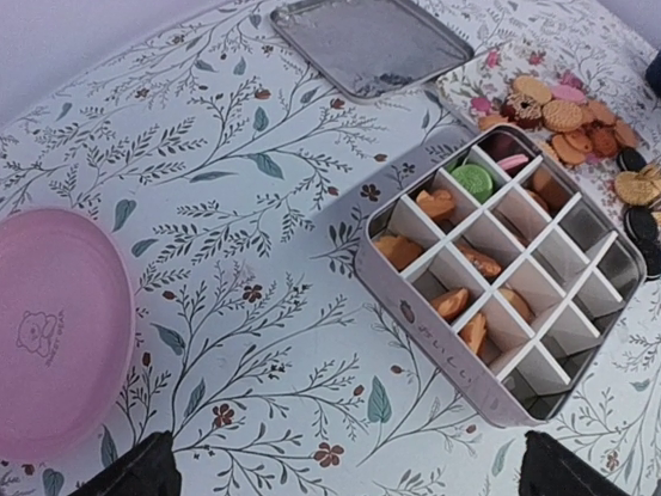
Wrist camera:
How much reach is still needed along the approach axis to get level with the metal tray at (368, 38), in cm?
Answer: About 42.7cm.
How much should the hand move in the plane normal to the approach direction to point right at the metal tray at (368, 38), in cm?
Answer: Right 2.2cm / up 12.9cm.
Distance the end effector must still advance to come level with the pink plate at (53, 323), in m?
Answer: About 0.144m.
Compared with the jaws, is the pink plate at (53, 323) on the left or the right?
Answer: Left.
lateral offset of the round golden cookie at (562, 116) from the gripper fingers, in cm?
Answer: Right 23.1cm.
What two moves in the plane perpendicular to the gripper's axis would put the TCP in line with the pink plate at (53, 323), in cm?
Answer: Left 22.8cm / down 7.0cm.
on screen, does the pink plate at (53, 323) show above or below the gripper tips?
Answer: Above.
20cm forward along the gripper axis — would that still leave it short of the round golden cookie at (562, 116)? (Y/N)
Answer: Y.
